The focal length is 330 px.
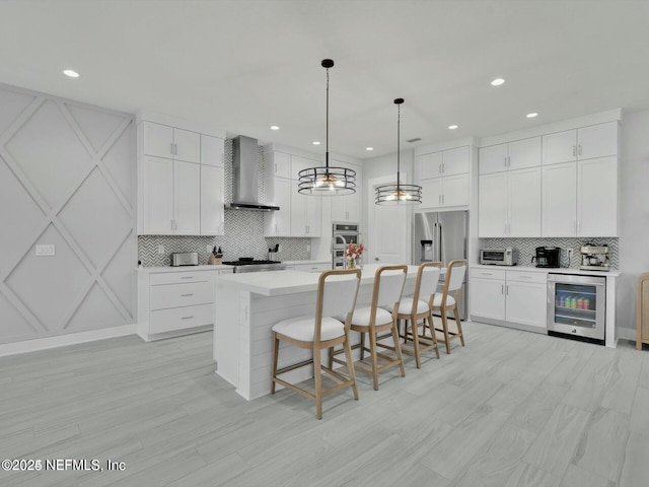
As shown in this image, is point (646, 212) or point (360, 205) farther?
point (360, 205)

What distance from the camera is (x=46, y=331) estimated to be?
386cm

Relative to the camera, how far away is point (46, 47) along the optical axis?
2.85 meters

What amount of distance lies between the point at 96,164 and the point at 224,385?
3.28 m

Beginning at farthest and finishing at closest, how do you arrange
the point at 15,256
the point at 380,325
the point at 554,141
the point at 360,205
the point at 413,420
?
1. the point at 360,205
2. the point at 554,141
3. the point at 15,256
4. the point at 380,325
5. the point at 413,420

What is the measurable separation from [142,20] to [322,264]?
4355 mm

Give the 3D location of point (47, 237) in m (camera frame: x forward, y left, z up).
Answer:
(3.88, 3.24, 0.07)

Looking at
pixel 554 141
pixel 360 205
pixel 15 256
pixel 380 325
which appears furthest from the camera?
pixel 360 205

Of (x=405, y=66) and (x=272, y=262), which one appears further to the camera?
(x=272, y=262)

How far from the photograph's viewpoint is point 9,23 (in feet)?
8.29

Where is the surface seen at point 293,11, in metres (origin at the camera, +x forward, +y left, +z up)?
(2.38, 0.22, 1.66)

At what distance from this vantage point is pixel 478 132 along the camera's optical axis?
200 inches

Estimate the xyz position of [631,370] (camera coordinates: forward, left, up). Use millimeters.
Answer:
(3240, -2993, -1242)

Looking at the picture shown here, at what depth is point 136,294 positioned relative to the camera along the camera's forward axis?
4492 mm

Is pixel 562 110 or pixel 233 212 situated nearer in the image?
pixel 562 110

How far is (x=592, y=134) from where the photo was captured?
4.33 meters

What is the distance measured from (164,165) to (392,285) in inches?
136

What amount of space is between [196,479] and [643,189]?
567cm

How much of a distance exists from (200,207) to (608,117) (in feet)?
18.1

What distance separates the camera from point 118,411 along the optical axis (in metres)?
2.45

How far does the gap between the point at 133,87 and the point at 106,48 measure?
80 centimetres

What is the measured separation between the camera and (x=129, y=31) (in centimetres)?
262

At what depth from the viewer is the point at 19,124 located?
3.68 m
